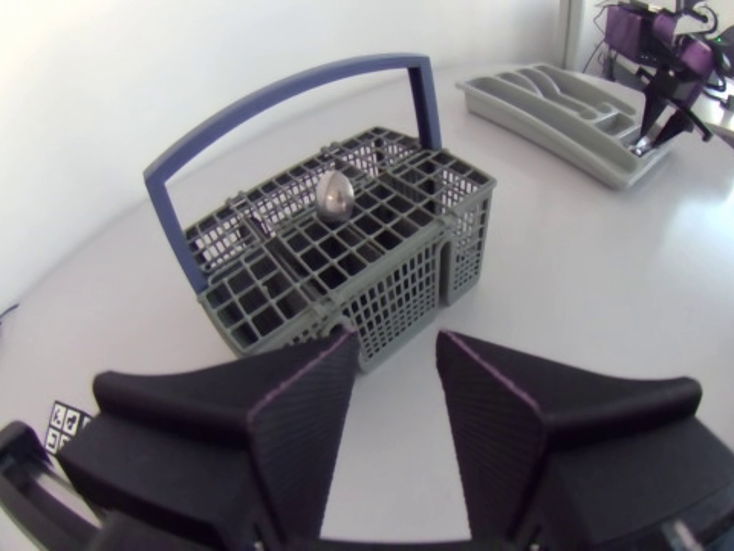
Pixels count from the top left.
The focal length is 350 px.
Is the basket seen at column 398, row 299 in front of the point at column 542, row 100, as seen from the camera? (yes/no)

Yes

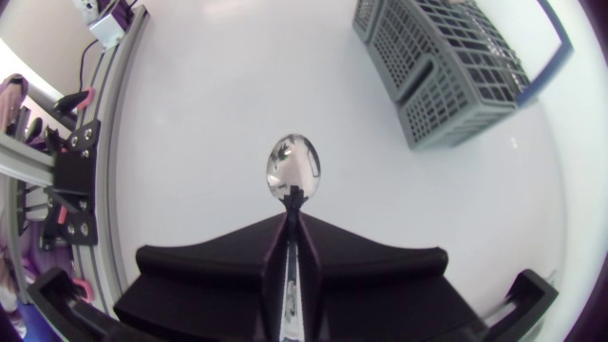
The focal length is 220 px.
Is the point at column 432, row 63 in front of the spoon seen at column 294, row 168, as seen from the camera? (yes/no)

No

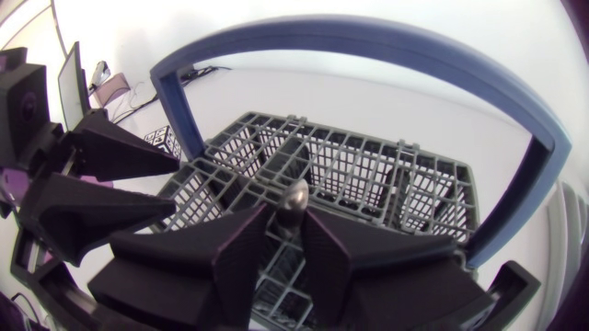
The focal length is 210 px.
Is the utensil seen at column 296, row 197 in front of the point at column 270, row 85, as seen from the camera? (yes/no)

Yes

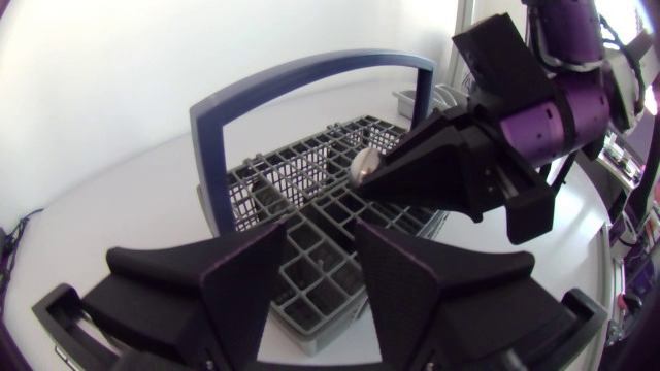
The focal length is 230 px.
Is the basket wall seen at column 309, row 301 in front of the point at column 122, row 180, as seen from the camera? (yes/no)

Yes

